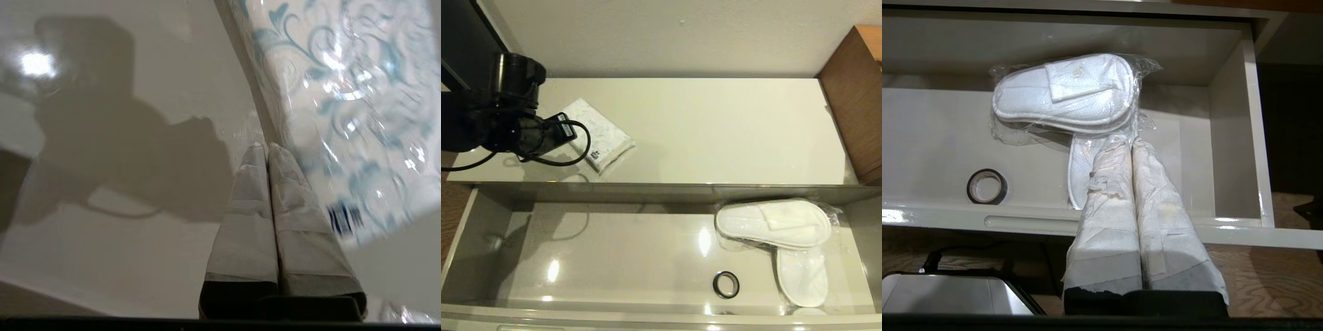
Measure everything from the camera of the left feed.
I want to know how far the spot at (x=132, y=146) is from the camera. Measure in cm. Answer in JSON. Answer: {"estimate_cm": 39.8}
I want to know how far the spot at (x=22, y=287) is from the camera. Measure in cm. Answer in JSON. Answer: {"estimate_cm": 42.6}
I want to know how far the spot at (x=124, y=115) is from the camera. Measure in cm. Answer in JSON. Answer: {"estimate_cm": 38.8}
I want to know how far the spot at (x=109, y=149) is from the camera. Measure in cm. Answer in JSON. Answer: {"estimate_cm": 39.7}
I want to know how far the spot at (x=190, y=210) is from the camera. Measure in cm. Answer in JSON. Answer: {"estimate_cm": 42.2}
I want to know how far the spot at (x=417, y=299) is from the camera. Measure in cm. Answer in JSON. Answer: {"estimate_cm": 46.0}
